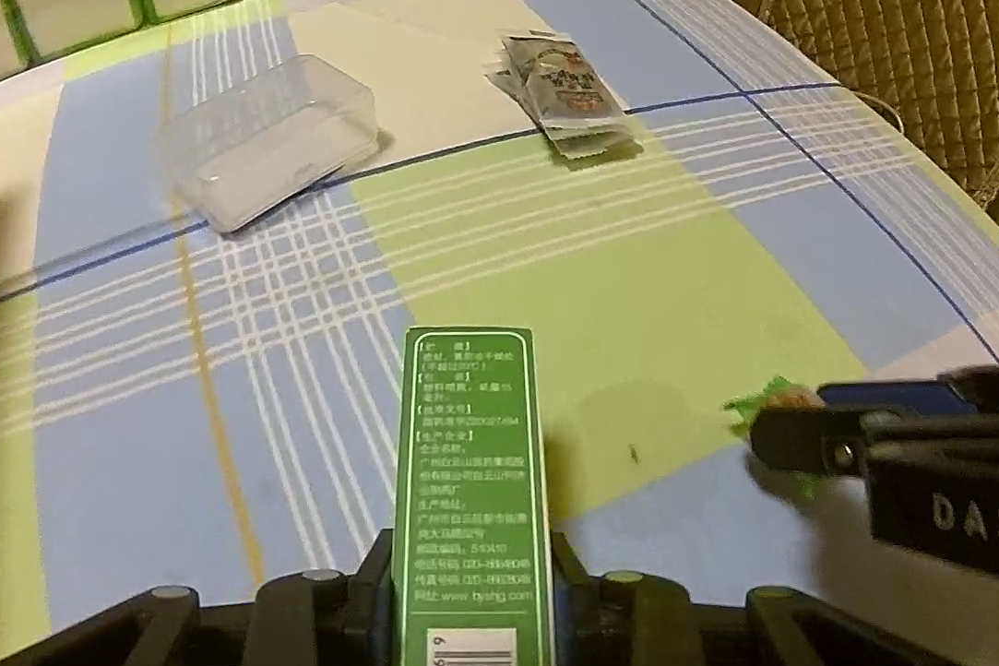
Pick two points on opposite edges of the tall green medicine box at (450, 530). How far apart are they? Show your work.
True span ≈ 2.9 cm
Edges: (394, 530), (550, 530)
Span in pixels = 550 - 394 = 156 px
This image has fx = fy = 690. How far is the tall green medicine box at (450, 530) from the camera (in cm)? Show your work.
Distance = focal length × true span / span in pixels = 690 × 2.9 / 156 = 12.8 cm
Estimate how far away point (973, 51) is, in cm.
55.2
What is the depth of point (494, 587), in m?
0.121
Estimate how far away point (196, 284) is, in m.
0.252
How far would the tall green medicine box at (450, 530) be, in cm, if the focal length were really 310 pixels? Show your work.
Distance = focal length × true span / span in pixels = 310 × 2.9 / 156 = 5.8 cm
